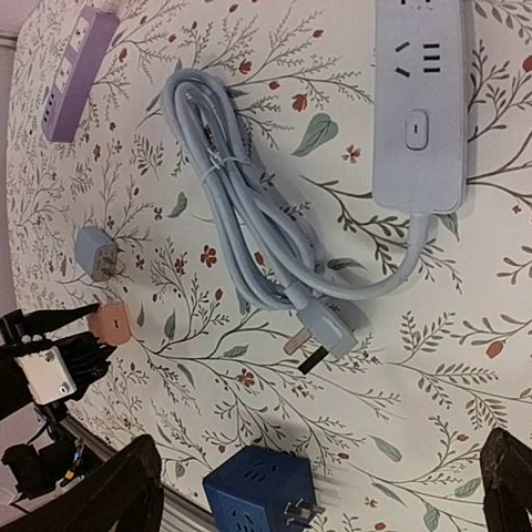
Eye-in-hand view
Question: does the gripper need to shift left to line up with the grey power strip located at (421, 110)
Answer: no

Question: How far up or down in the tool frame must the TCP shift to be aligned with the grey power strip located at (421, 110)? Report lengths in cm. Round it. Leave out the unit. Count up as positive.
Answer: 8

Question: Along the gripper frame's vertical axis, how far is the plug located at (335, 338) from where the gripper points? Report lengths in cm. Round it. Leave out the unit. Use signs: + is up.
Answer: -3

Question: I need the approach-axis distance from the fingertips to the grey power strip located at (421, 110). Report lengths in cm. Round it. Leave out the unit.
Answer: 11

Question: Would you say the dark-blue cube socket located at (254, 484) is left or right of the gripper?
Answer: left

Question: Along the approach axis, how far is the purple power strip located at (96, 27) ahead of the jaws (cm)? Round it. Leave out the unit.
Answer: 30

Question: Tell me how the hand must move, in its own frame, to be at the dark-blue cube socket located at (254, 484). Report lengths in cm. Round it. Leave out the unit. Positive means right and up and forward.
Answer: -4, -15, 8

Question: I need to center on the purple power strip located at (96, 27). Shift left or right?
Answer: left

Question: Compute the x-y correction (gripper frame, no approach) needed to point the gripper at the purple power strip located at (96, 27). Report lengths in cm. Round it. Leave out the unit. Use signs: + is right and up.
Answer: -22, 19

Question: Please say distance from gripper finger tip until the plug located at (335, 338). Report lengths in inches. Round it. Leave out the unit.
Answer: 4

